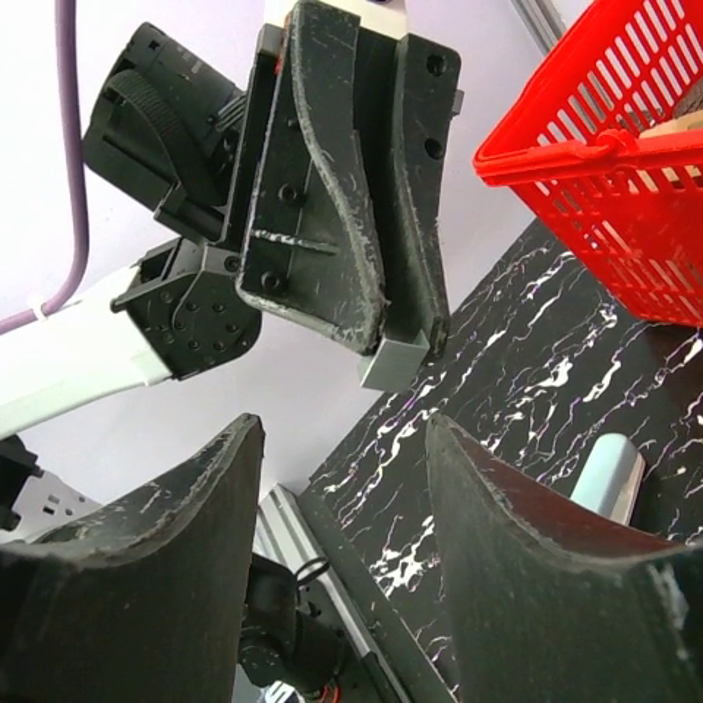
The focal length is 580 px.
Question: From the tips of the fingers, how far forward along the approach axis is the basket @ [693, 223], in cm? Digits only.
Answer: 23.8

Question: how far left-right is the basket relative to the hand
Give it in cm.
Answer: 23.5 right

